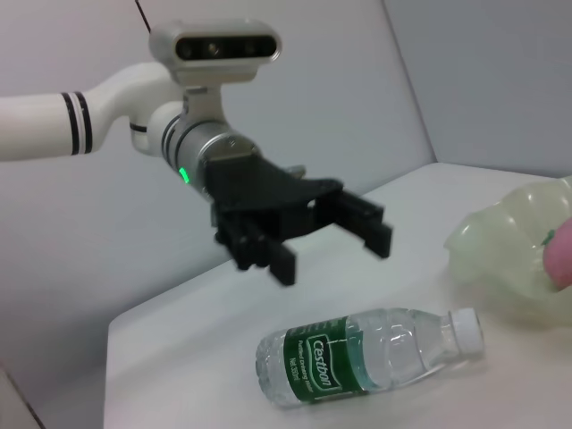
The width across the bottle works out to 0.062 m.
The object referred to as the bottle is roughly 0.179 m long.
